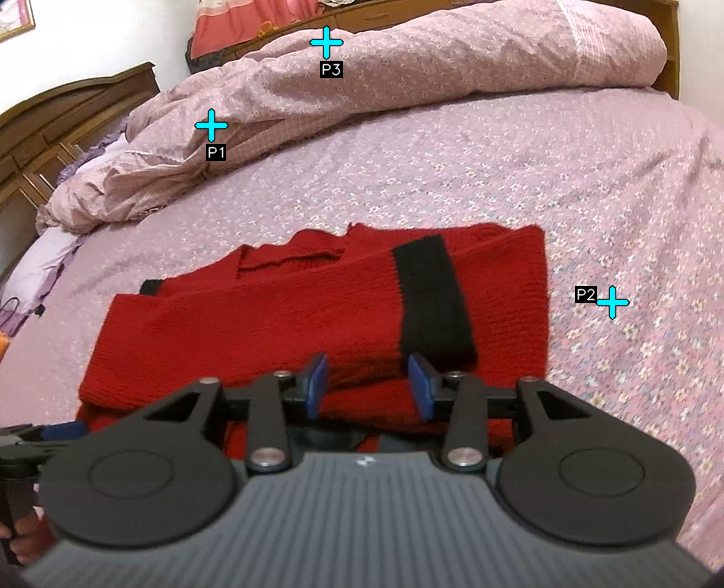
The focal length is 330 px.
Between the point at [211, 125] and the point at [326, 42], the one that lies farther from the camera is the point at [326, 42].
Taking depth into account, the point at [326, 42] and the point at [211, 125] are 527 millimetres apart.
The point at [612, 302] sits 188 millimetres from the camera.
